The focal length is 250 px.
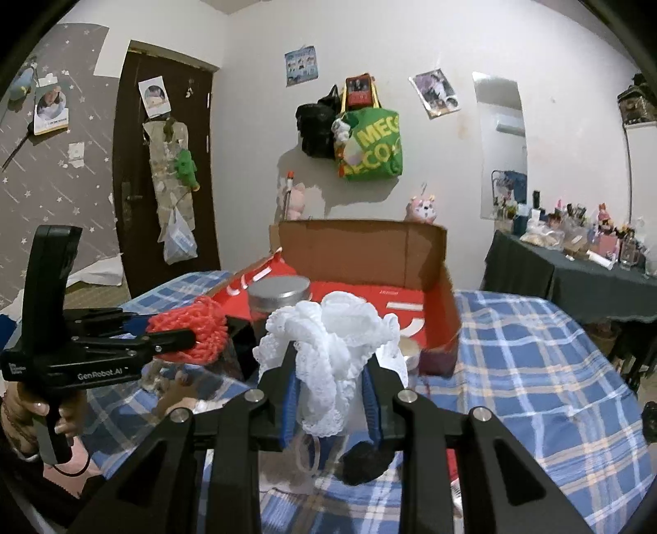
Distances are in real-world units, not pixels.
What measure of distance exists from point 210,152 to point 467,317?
1836 mm

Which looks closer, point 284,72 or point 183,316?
point 183,316

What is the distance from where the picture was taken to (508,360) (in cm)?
26.4

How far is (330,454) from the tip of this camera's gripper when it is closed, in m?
0.119

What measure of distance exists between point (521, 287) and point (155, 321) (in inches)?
42.81

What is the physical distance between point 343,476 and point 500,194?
142.6cm

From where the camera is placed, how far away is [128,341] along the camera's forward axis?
0.434ft

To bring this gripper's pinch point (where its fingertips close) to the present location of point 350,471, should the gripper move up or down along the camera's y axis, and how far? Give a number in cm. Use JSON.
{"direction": "down", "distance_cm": 9.8}

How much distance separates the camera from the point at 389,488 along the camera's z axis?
14.4 cm

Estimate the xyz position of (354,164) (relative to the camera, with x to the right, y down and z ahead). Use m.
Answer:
(0.125, -0.585, 1.118)

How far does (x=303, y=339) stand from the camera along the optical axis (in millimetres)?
111

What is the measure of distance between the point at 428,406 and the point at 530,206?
1498mm

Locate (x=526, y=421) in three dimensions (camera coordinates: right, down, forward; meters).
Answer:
(0.191, 0.132, 0.161)

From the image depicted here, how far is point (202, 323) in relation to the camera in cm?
19.3

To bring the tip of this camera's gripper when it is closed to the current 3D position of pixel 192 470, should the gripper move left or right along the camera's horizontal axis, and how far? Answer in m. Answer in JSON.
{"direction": "left", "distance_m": 0.042}

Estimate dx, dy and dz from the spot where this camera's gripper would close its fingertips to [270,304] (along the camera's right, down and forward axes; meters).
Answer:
(-0.047, -0.021, 0.064)

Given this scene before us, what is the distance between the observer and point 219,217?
164.2cm

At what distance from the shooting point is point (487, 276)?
3.973 feet

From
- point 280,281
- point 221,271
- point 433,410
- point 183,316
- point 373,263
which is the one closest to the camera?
point 433,410

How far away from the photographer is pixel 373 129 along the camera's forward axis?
1.012 m

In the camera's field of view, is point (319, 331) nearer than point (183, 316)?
Yes

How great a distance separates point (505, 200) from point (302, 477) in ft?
4.781

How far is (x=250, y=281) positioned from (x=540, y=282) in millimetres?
874

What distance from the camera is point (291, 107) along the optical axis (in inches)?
47.99

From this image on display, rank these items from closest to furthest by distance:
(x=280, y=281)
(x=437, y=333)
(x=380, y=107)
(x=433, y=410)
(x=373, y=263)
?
(x=433, y=410) → (x=280, y=281) → (x=437, y=333) → (x=373, y=263) → (x=380, y=107)

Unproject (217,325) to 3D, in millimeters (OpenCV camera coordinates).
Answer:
(-98, 35, 204)

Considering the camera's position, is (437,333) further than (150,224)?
No
